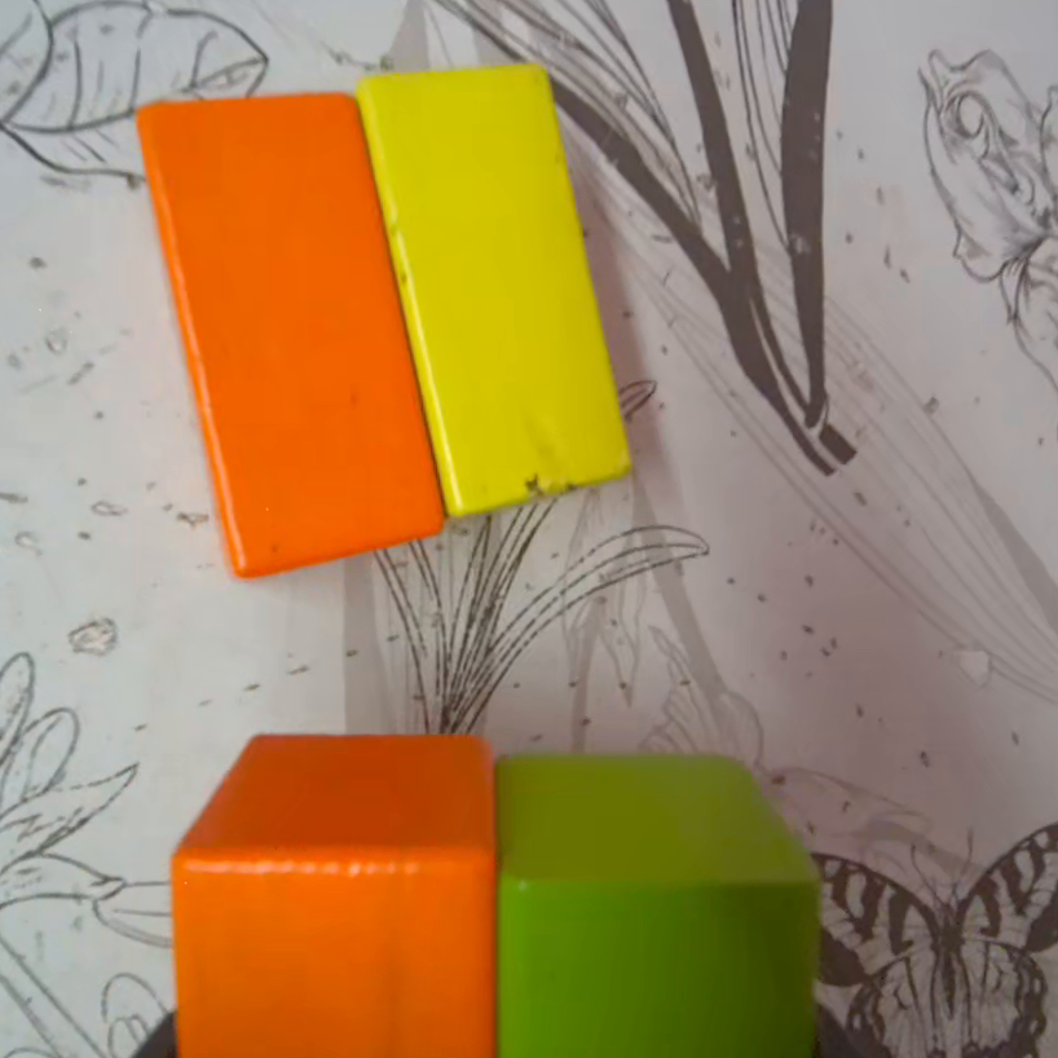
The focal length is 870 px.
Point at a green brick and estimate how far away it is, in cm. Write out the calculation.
Pixel: (656, 877)
Opposite edges: (499, 1055), (811, 1055)
Size in pixels = 811 - 499 = 312 px
Actual size ≈ 2.9 cm
Depth = focal length · actual size / size in pixels = 870 · 2.9 / 312 = 8.1 cm
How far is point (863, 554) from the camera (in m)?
0.182
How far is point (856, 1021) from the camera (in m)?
0.177
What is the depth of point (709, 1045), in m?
0.080
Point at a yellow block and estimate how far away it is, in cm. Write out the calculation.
Pixel: (518, 387)
Opposite edges: (402, 300), (587, 261)
Size in pixels = √((587 - 402)² + (300 - 261)²) = 189 px
Actual size ≈ 2.9 cm
Depth = focal length · actual size / size in pixels = 870 · 2.9 / 189 = 13.3 cm
